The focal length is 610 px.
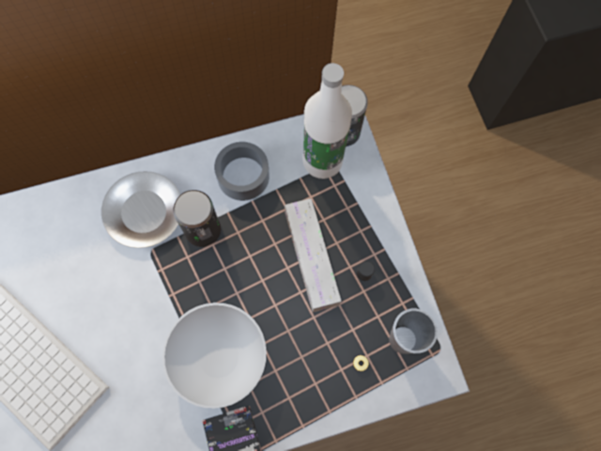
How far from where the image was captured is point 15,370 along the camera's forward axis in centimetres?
100.8

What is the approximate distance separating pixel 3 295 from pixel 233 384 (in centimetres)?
42.9

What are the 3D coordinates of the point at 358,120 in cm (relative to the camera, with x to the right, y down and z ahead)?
(10.1, -18.4, 106.6)

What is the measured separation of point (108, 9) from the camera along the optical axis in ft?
3.35

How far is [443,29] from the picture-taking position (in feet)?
7.02

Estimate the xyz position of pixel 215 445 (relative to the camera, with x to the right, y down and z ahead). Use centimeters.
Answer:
(-13.5, 34.9, 96.3)

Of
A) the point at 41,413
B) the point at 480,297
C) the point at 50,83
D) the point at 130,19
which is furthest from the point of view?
the point at 480,297

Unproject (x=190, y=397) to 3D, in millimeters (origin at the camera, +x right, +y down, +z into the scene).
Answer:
(-176, 274, 966)

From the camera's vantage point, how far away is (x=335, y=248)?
3.598ft

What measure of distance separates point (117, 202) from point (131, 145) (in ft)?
1.29

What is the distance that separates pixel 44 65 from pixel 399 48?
133.5 cm

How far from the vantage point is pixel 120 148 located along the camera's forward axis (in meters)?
1.47

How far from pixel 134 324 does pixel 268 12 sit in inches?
24.68

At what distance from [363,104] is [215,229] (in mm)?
336

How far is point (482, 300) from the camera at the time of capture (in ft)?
6.05

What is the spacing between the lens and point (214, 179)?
1136 millimetres

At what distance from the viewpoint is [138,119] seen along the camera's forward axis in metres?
1.37

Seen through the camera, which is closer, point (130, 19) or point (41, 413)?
point (41, 413)

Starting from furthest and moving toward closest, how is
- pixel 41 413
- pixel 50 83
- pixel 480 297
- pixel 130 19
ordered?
1. pixel 480 297
2. pixel 50 83
3. pixel 130 19
4. pixel 41 413

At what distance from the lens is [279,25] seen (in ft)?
3.94

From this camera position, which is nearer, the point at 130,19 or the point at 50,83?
the point at 130,19

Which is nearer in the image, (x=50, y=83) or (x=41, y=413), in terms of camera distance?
(x=41, y=413)
